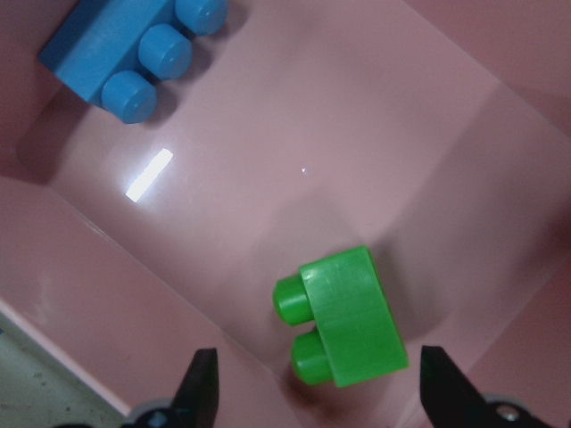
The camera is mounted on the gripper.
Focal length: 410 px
* **sensor-to-point <487, 378> distance:** 23cm
* **point <164, 292> range from camera:** 25cm
* **point <411, 45> camera range:** 25cm
